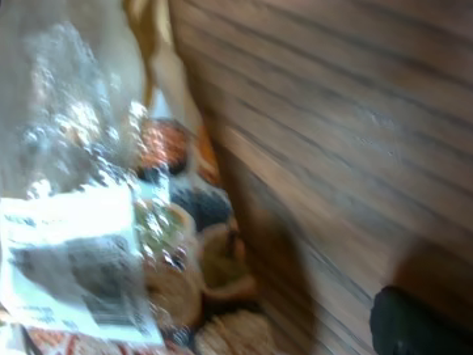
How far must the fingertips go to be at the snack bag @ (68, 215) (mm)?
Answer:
34mm
